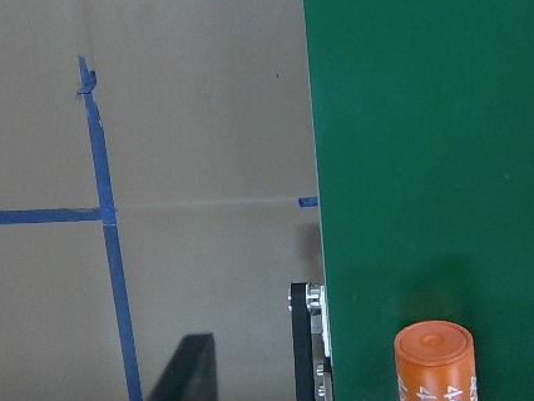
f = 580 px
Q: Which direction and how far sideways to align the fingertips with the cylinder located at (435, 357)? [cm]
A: right by 3 cm
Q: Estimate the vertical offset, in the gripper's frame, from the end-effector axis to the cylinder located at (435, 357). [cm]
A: down by 7 cm
